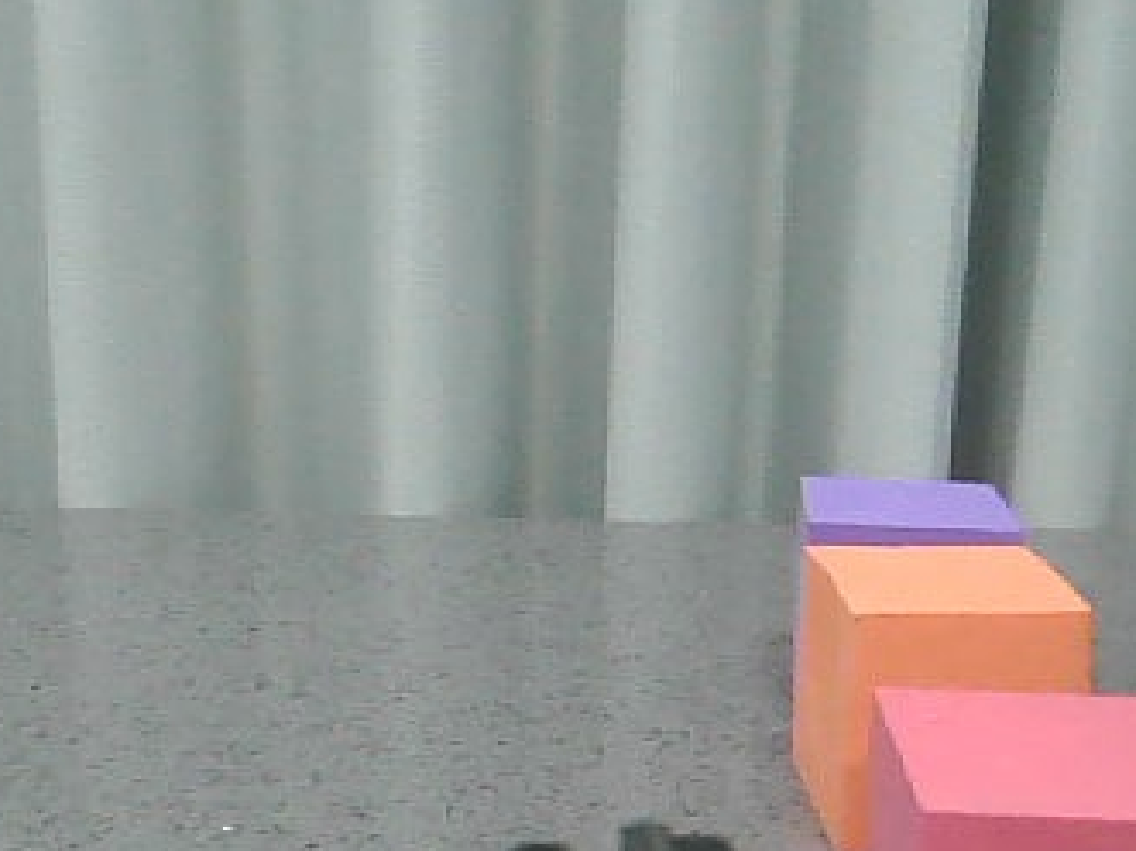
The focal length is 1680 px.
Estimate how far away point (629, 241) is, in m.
0.689
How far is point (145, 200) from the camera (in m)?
0.692
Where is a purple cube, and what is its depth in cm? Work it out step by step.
Location: (839, 509)
Edge pixels: (804, 511), (1010, 511)
Span in pixels = 1010 − 804 = 206 px
Real span ≈ 6.2 cm
Distance from the camera = focal length × real span ÷ span in pixels = 1680 × 6.2 ÷ 206 = 50.6 cm
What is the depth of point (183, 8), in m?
0.680
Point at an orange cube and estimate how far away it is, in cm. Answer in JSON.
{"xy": [986, 619], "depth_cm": 39.1}
